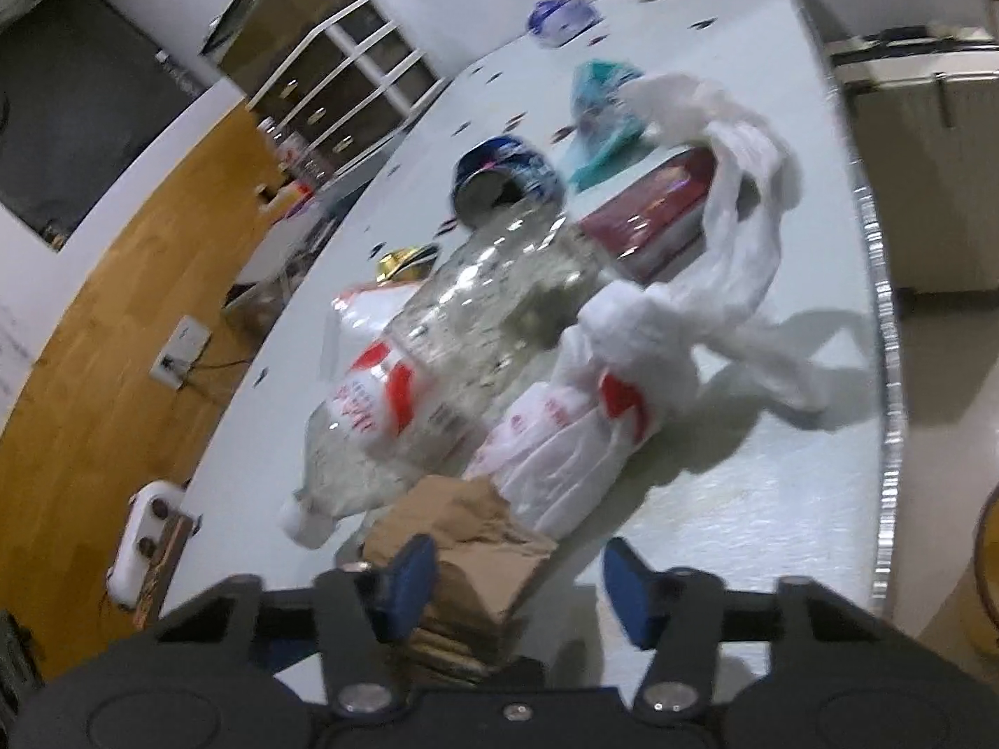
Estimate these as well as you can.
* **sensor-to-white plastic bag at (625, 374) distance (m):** 0.187
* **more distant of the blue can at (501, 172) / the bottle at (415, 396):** blue can
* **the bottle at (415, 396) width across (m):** 0.069
